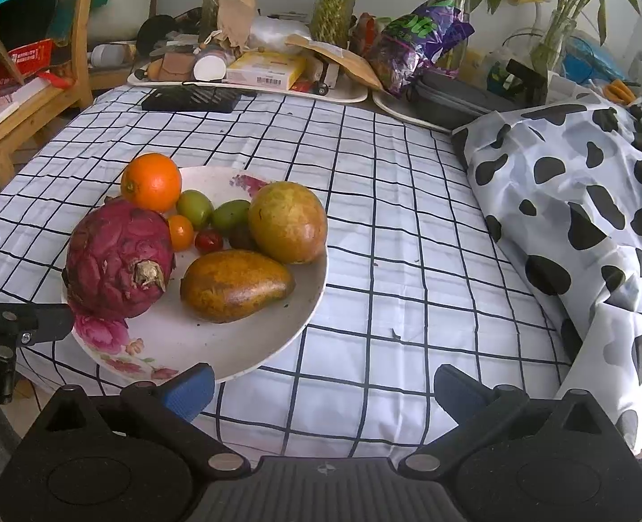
Q: Tell me the distance from the viewpoint to the surface at (214, 152). Tell me briefly.
A: Along the camera's viewing axis, the surface at (214, 152) is 36.5 cm out.
Q: Looking at this photo, would you say the surface at (178, 298) is nearer to the camera than the surface at (355, 434)? Answer yes or no.
A: No.
Q: Quick sanity check: the surface at (147, 184) more than 10 cm out from the camera? Answer yes or no.
A: Yes.
Q: Can you estimate how far the surface at (111, 150) is from the surface at (355, 434)? Tell me briefly.
A: Between the surface at (355, 434) and the surface at (111, 150), the distance is 41.2 cm.
Q: In this picture, how far from the camera is the surface at (111, 150)? Tell me briefly.
A: From where the picture was taken, the surface at (111, 150) is about 34.8 cm away.
Q: Taking 33 cm as the threshold, is the surface at (266, 402) beyond it from the camera? Answer yes or no.
A: No.
